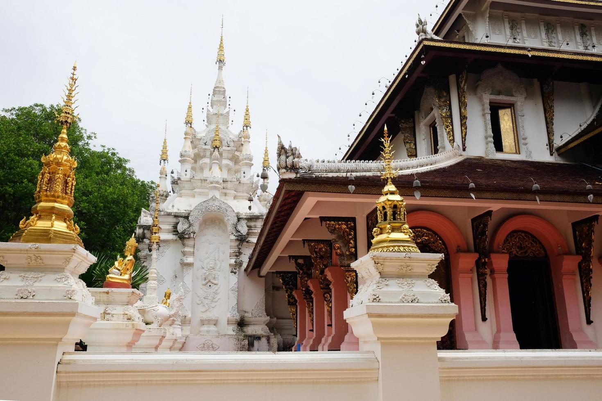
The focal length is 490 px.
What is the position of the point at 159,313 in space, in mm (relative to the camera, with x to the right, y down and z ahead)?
(-2612, 2085, 9000)

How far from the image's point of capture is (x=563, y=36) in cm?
1185

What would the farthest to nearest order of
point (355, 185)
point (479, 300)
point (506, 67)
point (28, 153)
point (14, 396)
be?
point (28, 153) > point (506, 67) > point (479, 300) > point (355, 185) > point (14, 396)

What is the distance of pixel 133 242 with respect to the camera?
6.21 meters

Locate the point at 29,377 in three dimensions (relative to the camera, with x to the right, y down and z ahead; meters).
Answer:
(-1.71, 1.11, 3.07)

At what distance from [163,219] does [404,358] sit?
50.5 feet

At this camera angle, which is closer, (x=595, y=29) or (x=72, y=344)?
(x=72, y=344)

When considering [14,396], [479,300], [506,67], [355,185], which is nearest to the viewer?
[14,396]

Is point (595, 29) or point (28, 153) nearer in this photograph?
point (595, 29)

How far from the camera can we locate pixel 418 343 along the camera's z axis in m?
3.48

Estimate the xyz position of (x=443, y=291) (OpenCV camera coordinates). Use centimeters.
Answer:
(104, 67, 356)

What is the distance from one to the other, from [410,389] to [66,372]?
7.57 ft

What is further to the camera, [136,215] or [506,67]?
[136,215]

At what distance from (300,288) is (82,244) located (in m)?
13.3

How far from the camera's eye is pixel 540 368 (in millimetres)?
3666

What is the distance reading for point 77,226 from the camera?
3.68m

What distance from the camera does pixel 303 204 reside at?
25.9ft

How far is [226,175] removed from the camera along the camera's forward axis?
2038 cm

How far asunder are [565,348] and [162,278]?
1277 centimetres

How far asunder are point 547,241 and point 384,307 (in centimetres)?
729

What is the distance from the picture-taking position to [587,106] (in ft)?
36.3

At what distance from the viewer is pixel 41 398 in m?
3.05

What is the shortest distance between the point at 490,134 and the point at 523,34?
3353 millimetres
